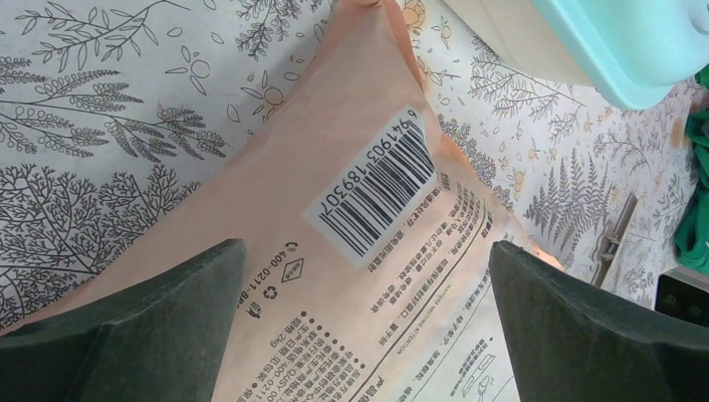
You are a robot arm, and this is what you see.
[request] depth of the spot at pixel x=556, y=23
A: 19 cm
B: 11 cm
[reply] A
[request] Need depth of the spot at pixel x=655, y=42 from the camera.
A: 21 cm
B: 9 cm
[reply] A
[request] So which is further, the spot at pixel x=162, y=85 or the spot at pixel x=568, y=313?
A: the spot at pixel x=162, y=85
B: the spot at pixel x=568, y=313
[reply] A
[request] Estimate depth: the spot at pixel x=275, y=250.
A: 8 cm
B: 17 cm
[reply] B
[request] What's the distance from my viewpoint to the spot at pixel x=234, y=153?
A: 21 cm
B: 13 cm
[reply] A
